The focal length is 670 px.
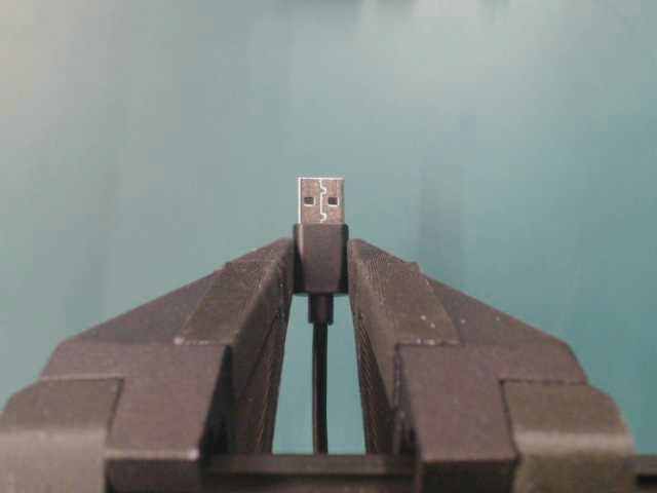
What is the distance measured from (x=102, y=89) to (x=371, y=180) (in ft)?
0.33

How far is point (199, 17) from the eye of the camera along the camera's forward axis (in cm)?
23.9

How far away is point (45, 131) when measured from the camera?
23.1cm

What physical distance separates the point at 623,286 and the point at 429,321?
14.4 cm

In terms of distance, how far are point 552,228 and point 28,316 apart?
0.571 feet

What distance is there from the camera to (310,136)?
0.23 meters

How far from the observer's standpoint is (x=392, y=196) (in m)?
0.22

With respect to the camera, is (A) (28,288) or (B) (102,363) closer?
(B) (102,363)

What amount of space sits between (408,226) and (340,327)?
0.132 ft

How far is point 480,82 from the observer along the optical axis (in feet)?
0.77

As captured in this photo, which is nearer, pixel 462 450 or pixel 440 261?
pixel 462 450

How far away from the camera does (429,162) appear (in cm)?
22.7

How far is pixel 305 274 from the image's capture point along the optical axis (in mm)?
166

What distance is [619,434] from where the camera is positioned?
0.07 m

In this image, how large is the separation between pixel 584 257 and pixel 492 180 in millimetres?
39

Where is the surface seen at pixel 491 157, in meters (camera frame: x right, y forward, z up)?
(0.057, 0.227, 0.033)

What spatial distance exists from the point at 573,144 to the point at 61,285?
17.8cm

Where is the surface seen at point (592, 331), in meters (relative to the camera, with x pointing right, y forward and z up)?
(0.085, 0.211, -0.024)

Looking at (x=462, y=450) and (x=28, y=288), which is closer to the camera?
(x=462, y=450)

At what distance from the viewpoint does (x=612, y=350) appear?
0.21m

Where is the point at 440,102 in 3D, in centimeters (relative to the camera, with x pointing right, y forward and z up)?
(4.1, 23.2, 5.4)
